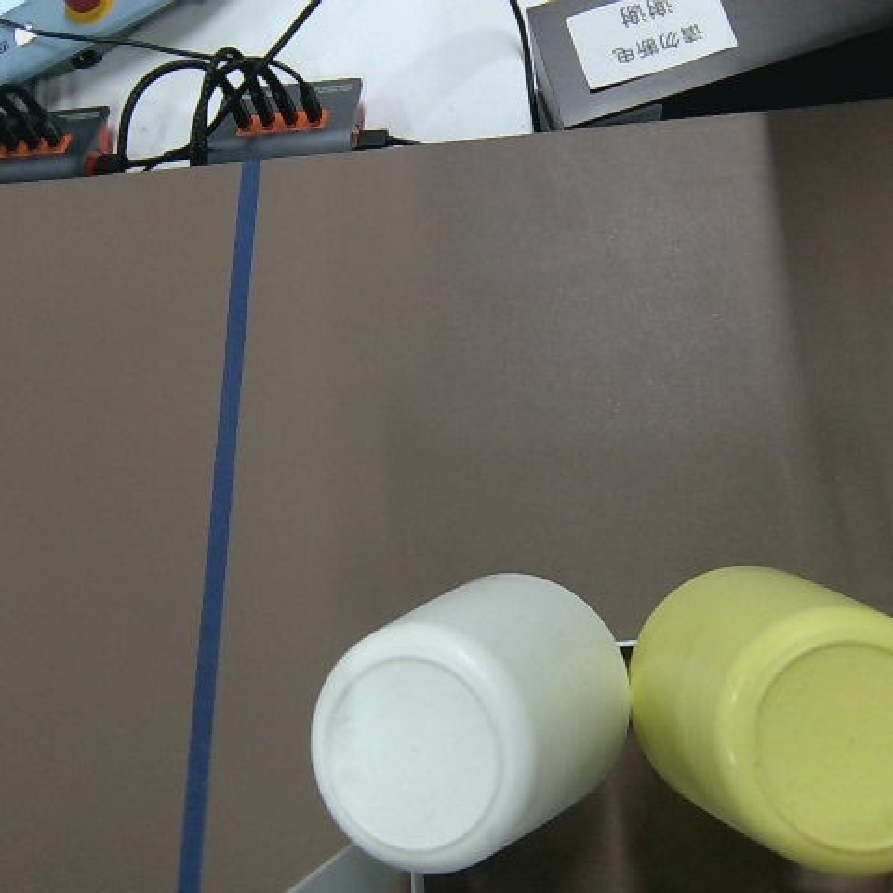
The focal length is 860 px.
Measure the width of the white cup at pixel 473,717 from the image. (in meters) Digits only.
0.058

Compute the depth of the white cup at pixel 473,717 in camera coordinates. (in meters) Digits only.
0.197

